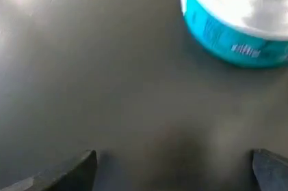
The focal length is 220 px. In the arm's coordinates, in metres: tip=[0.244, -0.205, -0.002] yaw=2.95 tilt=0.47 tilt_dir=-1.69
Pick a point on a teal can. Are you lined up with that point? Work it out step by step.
Teal can: pixel (264, 29)
Spot straight below the gripper: (175, 157)
Offset right in the picture ≈ 0.033 m
Offset up in the picture ≈ 0.050 m
Picture right, in the arm's axes = (cos(yaw), sin(yaw)) = (cos(2.95), sin(2.95)) = (-0.982, 0.190)
Picture up, in the arm's axes = (-sin(yaw), cos(yaw)) = (-0.190, -0.982)
Move = offset right × picture right + offset up × picture up = 0.033 × (-0.982, 0.190) + 0.050 × (-0.190, -0.982) = (-0.042, -0.043) m
New position = tip + move = (0.244, -0.205) + (-0.042, -0.043) = (0.202, -0.248) m
Length of the move = √((-0.042)² + (-0.043)²) = 0.060 m
Lined up (within 0.02 m)? 0.060 ≥ 0.02, so no
